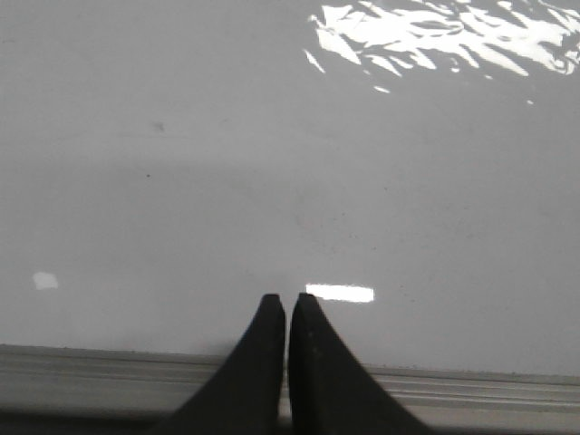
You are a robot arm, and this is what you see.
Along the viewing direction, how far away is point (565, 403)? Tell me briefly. Approximately 144 mm.
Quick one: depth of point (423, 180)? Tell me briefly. Looks like 157 mm.
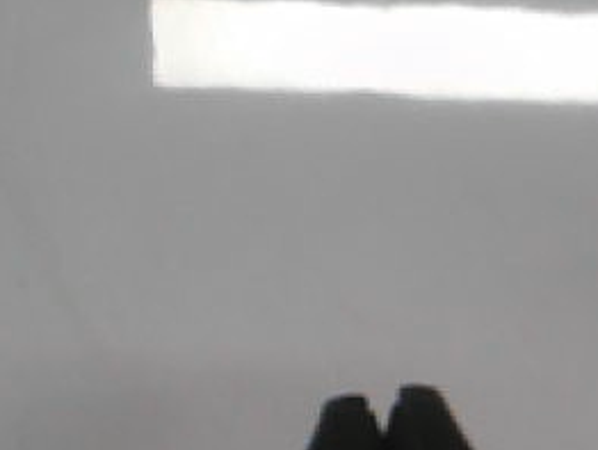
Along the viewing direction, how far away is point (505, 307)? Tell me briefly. Approximately 203 mm.
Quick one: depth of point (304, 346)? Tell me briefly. Looks like 203 mm.
